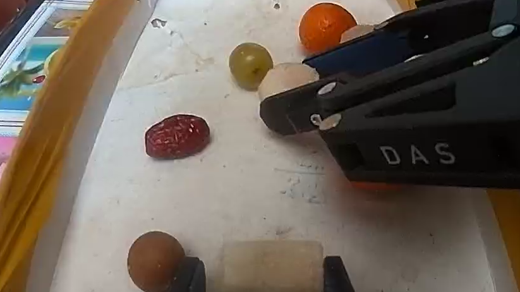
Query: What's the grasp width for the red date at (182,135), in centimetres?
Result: 1.9 centimetres.
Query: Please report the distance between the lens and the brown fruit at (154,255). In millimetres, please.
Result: 124 millimetres.
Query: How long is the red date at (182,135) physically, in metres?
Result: 0.029 metres.
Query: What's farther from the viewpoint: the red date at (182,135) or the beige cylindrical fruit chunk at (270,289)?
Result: The red date.
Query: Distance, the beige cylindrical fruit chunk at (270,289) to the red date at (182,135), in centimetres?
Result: 8.7 centimetres.
